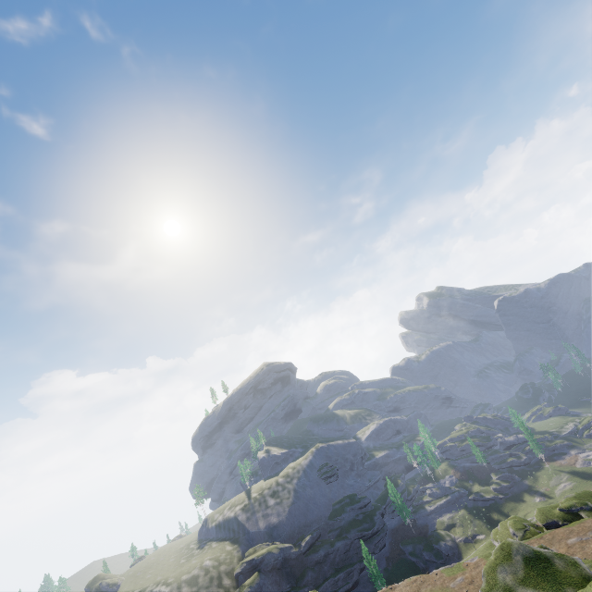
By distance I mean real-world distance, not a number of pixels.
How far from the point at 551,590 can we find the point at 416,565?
71.6 meters

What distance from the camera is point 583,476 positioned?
254 feet

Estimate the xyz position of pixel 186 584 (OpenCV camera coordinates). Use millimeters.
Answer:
(-28306, 74407, 76438)

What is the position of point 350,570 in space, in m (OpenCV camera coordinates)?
(14.25, 72.21, 77.94)

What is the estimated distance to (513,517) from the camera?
47.4 meters

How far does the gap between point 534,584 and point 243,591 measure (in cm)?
6821

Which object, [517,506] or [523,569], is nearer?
[523,569]

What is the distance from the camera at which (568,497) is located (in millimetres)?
45312

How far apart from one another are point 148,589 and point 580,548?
3850 inches

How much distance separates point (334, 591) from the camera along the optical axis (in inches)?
2928

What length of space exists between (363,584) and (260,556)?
1138 inches

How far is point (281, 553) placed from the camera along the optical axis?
7706 cm

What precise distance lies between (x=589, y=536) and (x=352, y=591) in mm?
64895

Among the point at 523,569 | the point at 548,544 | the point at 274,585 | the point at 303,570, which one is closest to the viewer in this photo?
the point at 523,569

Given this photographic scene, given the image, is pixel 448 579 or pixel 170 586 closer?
pixel 448 579

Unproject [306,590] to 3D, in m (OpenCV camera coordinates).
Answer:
(2.64, 73.09, 73.44)

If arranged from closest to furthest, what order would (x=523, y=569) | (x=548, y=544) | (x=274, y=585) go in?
(x=523, y=569) < (x=548, y=544) < (x=274, y=585)

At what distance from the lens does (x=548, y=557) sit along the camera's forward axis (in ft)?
93.7

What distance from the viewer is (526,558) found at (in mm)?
29031

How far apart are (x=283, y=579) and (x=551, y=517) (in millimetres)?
64309

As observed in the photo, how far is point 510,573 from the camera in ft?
94.2

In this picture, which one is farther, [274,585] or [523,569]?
[274,585]

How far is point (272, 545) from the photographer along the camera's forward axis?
7981cm
